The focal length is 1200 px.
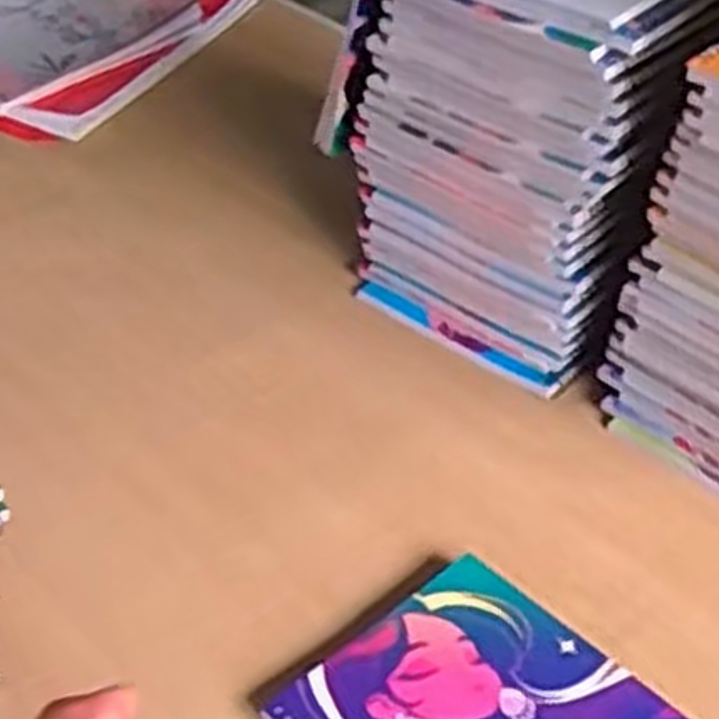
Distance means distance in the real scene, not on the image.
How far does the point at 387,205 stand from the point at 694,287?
0.209 metres

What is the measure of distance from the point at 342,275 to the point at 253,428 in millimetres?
184

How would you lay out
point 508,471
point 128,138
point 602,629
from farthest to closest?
point 128,138 > point 508,471 > point 602,629

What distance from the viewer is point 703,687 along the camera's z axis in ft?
1.940

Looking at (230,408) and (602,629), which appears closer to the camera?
(602,629)

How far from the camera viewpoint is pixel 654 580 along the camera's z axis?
0.645m

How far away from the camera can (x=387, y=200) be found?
0.793m

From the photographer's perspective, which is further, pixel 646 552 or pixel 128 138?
pixel 128 138

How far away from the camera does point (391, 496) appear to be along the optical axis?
2.225 feet

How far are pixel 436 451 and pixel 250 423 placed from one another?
111mm

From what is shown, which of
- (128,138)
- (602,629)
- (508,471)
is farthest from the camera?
(128,138)

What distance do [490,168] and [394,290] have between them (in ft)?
0.450

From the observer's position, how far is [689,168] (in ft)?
2.084

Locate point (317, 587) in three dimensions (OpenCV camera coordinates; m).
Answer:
(-0.022, 0.119, 0.623)

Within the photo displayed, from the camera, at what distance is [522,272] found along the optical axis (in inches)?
29.04

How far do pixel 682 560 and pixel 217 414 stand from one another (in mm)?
271

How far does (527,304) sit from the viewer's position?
2.458 ft

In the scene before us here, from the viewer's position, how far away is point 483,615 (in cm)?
60.6

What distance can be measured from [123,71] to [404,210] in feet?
1.255

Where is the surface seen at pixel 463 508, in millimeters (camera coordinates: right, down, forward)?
(57, 84, 678)

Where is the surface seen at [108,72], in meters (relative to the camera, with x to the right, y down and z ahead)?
(-0.218, -0.247, 1.038)

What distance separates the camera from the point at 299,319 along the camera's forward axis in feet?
2.687
